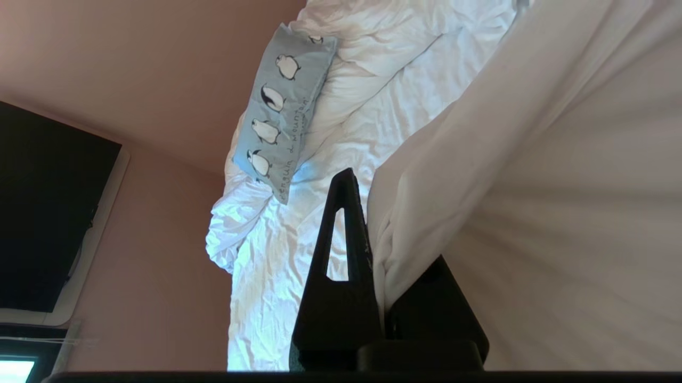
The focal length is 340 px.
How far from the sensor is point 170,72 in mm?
2265

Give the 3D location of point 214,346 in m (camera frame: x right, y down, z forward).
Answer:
(-0.785, 0.952, 2.109)

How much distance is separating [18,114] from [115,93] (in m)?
0.559

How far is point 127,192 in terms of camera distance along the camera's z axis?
2.353 metres

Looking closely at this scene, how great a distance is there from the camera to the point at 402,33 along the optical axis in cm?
92.7

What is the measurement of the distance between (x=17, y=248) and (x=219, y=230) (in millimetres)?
1154

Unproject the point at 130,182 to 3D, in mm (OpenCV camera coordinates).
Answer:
(-1497, -82, 2413)

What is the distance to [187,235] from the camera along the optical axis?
2.448 metres

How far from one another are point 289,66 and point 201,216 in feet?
6.146

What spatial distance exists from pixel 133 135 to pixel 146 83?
0.478 metres

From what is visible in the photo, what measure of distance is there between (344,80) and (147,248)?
1.845m

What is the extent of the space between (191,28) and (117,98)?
2.419ft

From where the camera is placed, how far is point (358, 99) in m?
1.106

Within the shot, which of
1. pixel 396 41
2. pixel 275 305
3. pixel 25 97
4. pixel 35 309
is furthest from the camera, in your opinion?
pixel 25 97

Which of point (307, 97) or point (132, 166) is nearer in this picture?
point (307, 97)

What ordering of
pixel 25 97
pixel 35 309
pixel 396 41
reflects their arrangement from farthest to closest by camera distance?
1. pixel 25 97
2. pixel 35 309
3. pixel 396 41

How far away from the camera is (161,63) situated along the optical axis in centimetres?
221.2

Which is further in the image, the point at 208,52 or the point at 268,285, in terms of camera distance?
the point at 208,52

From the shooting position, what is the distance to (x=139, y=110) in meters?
2.414

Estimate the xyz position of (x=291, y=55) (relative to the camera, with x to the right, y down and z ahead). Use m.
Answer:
(-0.159, -0.448, 1.102)

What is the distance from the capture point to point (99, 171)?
7.394 ft

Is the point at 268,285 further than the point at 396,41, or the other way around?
the point at 268,285

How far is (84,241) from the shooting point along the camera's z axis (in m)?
2.004
